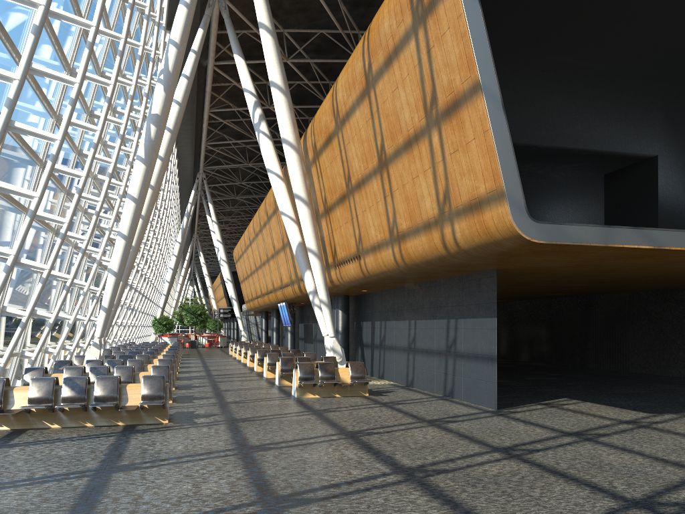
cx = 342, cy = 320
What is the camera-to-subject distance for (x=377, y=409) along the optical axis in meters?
12.8

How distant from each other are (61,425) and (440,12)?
30.8 ft

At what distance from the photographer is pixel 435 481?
6.79 meters

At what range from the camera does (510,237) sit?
9036 mm

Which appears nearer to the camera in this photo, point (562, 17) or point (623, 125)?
point (562, 17)

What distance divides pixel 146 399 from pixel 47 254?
711cm

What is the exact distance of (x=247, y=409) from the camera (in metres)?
12.8

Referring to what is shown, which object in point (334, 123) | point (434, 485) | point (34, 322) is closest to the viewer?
point (434, 485)

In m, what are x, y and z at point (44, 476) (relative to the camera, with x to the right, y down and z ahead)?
(-3.54, 1.85, 7.00)

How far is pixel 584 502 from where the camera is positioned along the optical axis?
5971 millimetres

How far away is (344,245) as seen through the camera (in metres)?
17.2

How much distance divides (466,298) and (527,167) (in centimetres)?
613

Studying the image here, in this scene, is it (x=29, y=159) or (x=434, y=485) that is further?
(x=29, y=159)

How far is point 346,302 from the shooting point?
23.1m

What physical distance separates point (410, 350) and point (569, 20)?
9264mm

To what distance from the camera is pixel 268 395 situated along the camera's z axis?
601 inches

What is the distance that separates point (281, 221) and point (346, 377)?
1171cm

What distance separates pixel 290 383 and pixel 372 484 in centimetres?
1133

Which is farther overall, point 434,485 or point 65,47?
point 65,47

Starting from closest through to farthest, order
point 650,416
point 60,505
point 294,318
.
point 60,505 → point 650,416 → point 294,318

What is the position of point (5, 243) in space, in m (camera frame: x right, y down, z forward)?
(-7.02, -1.60, 12.28)

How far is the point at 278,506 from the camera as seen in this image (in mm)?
5837

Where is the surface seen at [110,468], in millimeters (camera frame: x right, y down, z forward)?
(-2908, 1853, 7400)
